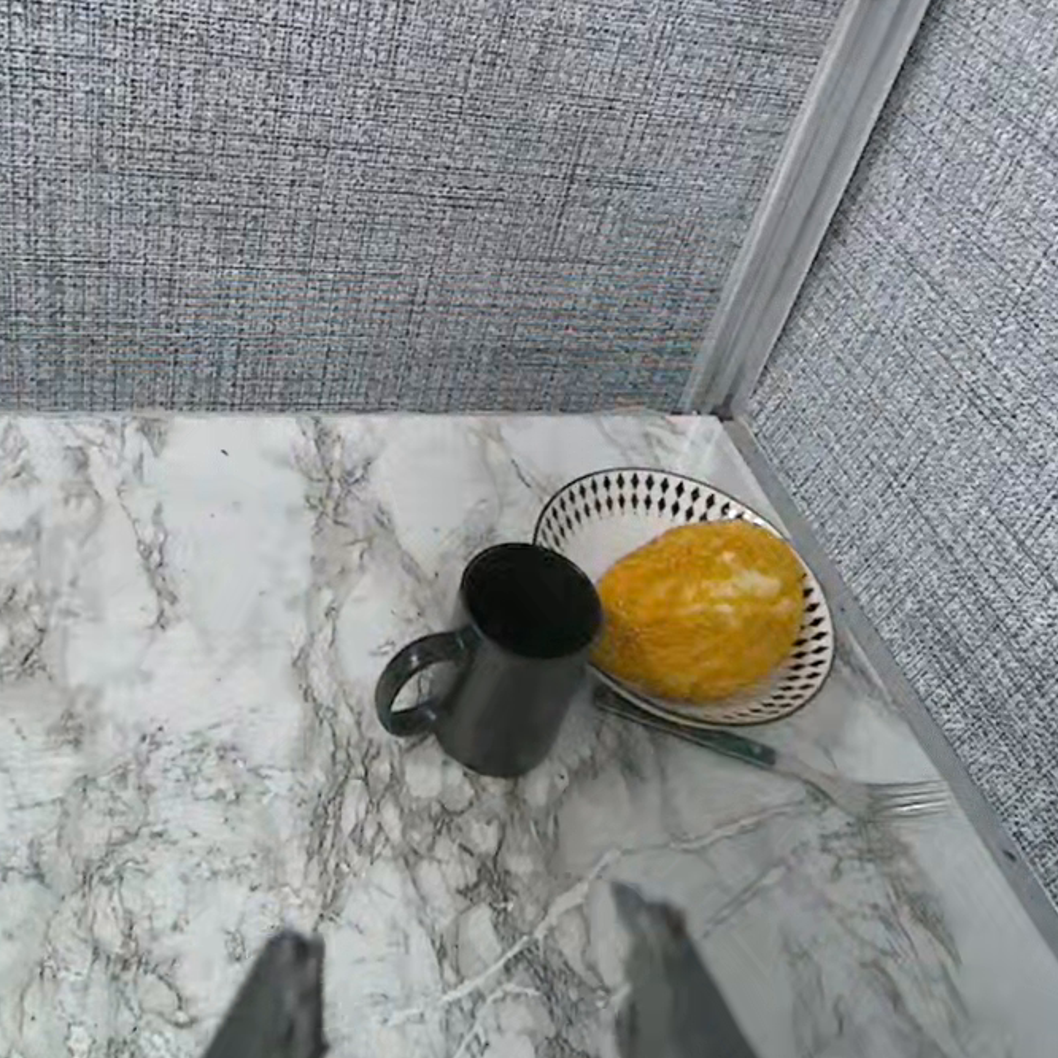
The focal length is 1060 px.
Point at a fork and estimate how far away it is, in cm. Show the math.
Pixel: (868, 798)
Edge pixels: (648, 729), (937, 811)
Size in the image = √((937 - 648)² + (811 - 729)²) = 300 px
Real size ≈ 18.7 cm
Distance from the camera = focal length × real size / size in the image = 1060 × 18.7 / 300 = 66.1 cm
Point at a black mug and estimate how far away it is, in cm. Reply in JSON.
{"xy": [529, 599], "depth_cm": 61.2}
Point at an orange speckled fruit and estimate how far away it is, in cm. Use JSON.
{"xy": [709, 593], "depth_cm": 65.2}
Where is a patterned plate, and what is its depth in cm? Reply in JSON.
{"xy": [613, 507], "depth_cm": 77.4}
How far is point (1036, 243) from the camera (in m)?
0.701
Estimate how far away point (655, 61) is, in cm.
77.7
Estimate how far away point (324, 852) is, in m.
0.550
